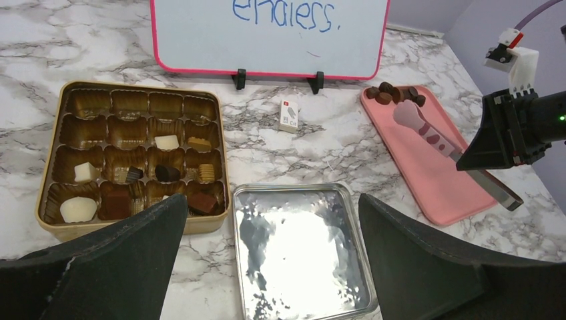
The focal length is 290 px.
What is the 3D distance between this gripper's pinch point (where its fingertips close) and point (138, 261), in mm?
68

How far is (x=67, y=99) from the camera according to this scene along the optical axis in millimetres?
332

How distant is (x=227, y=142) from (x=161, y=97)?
0.365ft

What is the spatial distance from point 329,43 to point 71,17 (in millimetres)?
422

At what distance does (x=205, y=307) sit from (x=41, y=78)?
37.0 cm

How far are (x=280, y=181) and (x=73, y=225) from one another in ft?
0.84

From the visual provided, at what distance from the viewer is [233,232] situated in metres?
0.37

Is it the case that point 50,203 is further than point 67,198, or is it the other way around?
point 67,198

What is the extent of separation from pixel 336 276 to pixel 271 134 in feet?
0.77

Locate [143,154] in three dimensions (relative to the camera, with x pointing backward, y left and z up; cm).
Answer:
(-34.1, 16.8, 1.1)

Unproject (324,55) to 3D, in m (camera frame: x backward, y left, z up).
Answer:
(-0.530, -0.072, 0.198)

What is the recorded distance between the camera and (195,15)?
424 millimetres

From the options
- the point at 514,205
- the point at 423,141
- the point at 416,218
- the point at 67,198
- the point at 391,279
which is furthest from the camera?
the point at 423,141

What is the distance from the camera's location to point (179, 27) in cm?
42.1

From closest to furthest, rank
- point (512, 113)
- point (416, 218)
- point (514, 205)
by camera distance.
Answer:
point (512, 113), point (514, 205), point (416, 218)

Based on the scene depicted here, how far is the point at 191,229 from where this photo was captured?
0.34 meters

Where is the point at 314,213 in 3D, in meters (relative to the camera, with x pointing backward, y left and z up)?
(-0.426, -0.043, -0.074)

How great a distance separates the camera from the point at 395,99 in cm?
62.3

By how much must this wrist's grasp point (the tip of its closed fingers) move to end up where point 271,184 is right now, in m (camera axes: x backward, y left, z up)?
(-0.273, 0.014, -0.012)

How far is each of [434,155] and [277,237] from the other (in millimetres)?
388

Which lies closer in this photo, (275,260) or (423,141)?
(275,260)

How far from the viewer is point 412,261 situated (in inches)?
3.47

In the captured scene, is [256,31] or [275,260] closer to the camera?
[275,260]

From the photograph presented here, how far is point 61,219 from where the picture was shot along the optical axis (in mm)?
291

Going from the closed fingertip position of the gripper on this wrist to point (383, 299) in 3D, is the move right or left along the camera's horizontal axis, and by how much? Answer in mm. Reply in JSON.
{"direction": "right", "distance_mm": 46}

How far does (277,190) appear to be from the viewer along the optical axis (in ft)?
1.39

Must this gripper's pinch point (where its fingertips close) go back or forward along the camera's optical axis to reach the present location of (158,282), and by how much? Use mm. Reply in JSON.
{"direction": "back", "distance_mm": 35}
